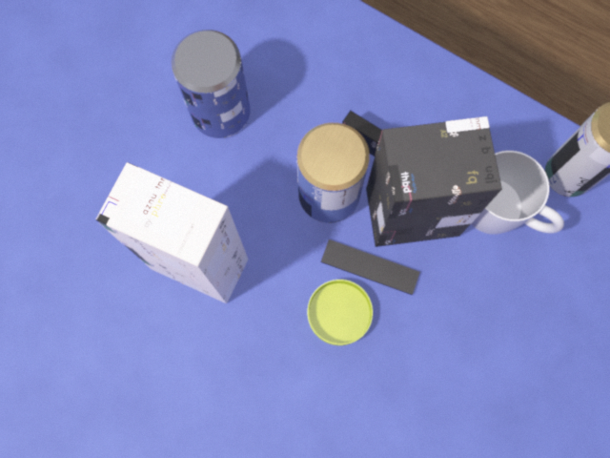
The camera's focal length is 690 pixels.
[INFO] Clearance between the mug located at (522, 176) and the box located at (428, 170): 0.5 cm
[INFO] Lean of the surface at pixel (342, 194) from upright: 0 deg
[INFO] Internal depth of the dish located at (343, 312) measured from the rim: 1.5 cm
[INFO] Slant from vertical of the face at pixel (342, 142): 90 deg
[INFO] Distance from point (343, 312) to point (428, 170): 20.1 cm
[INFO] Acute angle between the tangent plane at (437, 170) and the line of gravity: 90 deg
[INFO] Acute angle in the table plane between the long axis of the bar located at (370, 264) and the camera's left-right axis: 20 deg
